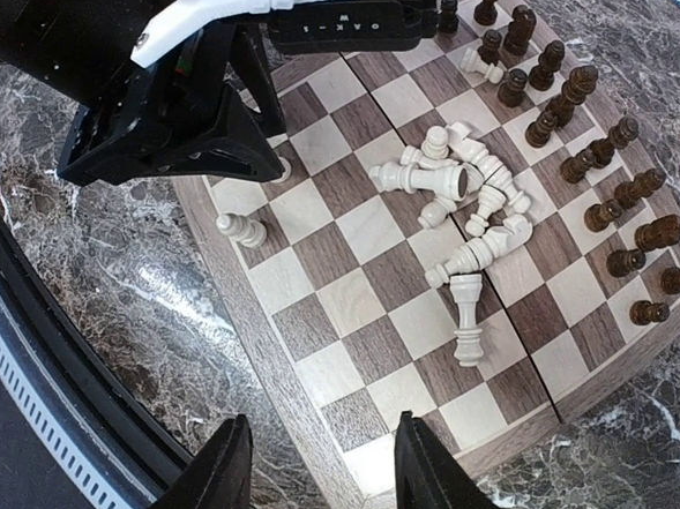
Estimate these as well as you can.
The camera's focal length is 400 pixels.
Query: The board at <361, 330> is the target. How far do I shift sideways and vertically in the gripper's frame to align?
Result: It's 2.1 cm to the right and 5.3 cm down.
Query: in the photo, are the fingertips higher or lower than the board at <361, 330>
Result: The fingertips are lower in the photo.
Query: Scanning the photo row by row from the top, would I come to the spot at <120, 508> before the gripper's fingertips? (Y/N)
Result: N.
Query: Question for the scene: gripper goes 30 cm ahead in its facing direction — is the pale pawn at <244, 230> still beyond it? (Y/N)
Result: N
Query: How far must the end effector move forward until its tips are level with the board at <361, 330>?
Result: The board at <361, 330>: 11.0 cm.
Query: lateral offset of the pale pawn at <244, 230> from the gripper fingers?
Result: Looks like 4.3 cm to the left.
